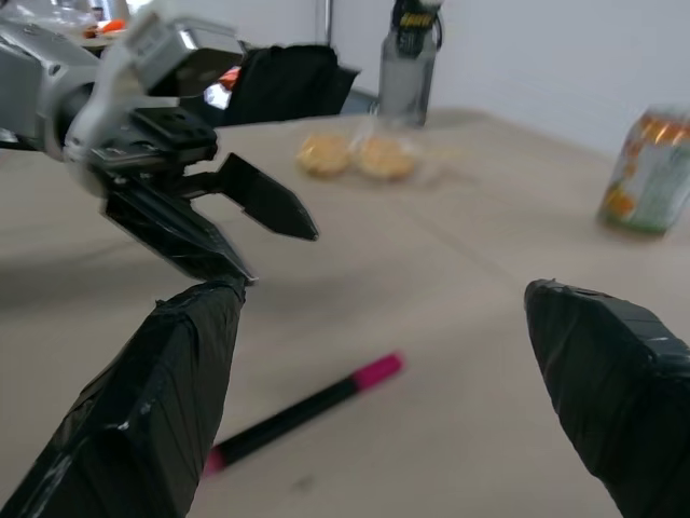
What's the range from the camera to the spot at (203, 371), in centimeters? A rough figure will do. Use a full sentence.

The distance between the lens and the spot at (203, 371) is 7cm.

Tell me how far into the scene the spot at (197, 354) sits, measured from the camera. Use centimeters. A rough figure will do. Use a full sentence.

The camera sees the spot at (197, 354) at a depth of 7cm.

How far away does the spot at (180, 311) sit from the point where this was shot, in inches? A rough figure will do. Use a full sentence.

The depth of the spot at (180, 311) is 3in.

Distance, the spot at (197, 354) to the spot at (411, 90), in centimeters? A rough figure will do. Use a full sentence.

The spot at (197, 354) and the spot at (411, 90) are 65cm apart.

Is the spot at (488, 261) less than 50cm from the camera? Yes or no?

yes

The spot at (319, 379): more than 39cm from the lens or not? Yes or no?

no

